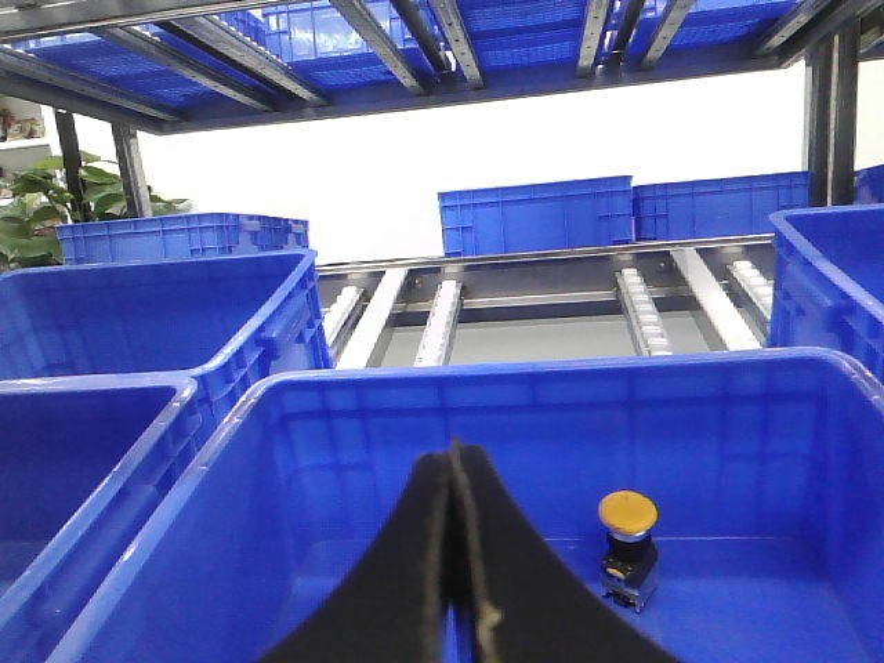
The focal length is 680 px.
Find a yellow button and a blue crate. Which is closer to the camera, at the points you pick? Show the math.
Yellow button: at (627, 511), depth ≈ 47.1 cm
Blue crate: at (582, 213), depth ≈ 156.2 cm
Comparison: 47.1 < 156.2
Closer to the camera: yellow button
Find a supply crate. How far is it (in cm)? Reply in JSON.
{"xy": [735, 206], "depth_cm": 185.5}
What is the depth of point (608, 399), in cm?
50.1
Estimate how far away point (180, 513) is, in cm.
39.6
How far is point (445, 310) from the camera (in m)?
1.073
